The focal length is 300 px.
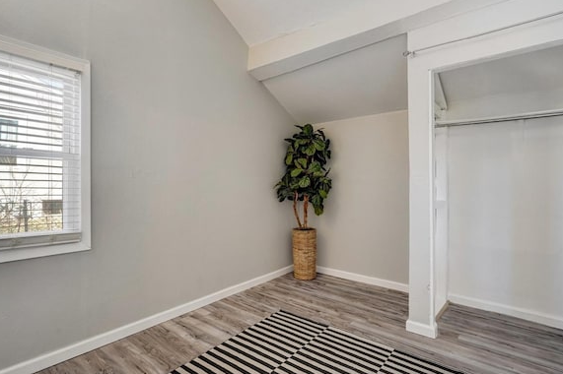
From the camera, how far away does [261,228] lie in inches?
142

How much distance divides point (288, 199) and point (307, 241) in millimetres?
617

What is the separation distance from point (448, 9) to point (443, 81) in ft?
2.38

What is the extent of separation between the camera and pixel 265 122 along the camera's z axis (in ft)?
11.9

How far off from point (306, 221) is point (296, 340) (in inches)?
68.8

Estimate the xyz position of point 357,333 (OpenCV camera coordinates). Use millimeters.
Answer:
(601, 1168, 2389)

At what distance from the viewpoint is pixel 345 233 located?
12.6ft

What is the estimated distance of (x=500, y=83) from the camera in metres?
2.67

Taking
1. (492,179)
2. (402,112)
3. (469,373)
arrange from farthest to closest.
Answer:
1. (402,112)
2. (492,179)
3. (469,373)

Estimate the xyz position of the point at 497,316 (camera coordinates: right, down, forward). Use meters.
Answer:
(1.94, 1.17, 2.75)

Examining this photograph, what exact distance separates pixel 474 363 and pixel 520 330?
822 mm

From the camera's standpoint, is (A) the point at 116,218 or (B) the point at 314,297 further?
(B) the point at 314,297

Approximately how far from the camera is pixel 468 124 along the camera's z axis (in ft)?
9.56

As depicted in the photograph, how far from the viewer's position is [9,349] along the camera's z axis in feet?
5.63

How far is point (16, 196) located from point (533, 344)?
368cm

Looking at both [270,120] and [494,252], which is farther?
[270,120]

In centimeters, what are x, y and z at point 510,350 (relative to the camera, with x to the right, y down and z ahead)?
(162, 117, 217)

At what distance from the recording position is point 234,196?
10.6ft

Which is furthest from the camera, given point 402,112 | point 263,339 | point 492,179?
point 402,112

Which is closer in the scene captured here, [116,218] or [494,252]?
[116,218]

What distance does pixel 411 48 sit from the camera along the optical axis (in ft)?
7.98

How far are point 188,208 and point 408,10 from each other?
2.42 meters

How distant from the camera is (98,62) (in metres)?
2.12
